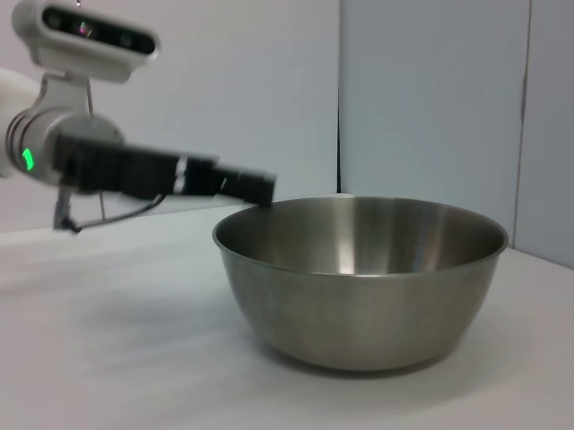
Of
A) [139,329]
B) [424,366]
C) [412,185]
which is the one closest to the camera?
[424,366]

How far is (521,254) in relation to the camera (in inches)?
24.89

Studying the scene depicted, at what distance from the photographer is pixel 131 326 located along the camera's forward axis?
1.522 feet

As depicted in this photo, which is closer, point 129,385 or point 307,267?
point 129,385

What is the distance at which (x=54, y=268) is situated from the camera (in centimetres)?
61.7

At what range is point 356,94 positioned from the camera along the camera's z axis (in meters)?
0.907

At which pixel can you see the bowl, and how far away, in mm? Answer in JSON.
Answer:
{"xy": [359, 287], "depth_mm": 328}

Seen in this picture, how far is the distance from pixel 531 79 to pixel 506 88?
0.036 metres

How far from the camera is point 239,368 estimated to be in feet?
1.289

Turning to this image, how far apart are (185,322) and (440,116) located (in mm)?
452

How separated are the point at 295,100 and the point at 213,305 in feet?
1.652

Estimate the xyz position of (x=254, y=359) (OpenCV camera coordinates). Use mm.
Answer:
(-29, 107, 406)

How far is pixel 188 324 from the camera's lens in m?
0.466

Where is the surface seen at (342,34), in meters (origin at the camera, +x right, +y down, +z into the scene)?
(0.083, -0.307, 0.920)

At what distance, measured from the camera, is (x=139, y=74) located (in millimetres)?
803

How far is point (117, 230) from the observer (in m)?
0.772

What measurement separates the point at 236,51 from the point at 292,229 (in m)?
0.444
